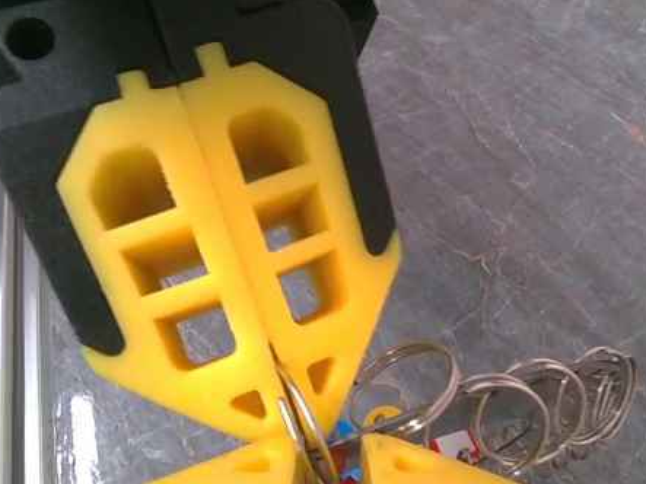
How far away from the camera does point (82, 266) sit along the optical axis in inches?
3.23

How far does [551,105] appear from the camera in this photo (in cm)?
40.5

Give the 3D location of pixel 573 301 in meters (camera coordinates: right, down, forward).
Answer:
(0.140, 0.033, 0.313)

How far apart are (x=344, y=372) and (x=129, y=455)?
0.213 m

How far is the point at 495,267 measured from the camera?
1.073 feet

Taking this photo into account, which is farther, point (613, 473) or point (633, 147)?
point (633, 147)

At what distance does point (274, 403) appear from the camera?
92 mm

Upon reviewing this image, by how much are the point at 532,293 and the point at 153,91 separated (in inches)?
10.98

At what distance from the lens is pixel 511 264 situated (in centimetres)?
32.8

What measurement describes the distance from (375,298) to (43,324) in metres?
0.270

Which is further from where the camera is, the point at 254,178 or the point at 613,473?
the point at 613,473

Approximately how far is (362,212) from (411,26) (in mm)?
410

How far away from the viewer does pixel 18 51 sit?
3.15 inches

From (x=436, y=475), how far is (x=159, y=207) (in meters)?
0.061

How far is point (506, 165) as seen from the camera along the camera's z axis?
37.3cm

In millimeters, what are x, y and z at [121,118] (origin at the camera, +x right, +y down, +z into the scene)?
(-28, -17, 80)

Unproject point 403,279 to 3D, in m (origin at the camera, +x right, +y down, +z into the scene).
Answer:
(0.046, 0.021, 0.323)

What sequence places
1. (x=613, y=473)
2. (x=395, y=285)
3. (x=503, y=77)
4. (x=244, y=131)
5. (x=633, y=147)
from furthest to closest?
(x=503, y=77), (x=633, y=147), (x=395, y=285), (x=613, y=473), (x=244, y=131)

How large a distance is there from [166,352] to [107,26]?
0.048 metres

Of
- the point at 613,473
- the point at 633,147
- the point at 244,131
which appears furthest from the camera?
the point at 633,147

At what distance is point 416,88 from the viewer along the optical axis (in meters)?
0.417

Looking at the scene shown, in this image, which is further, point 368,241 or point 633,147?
point 633,147

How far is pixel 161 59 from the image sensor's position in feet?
0.269
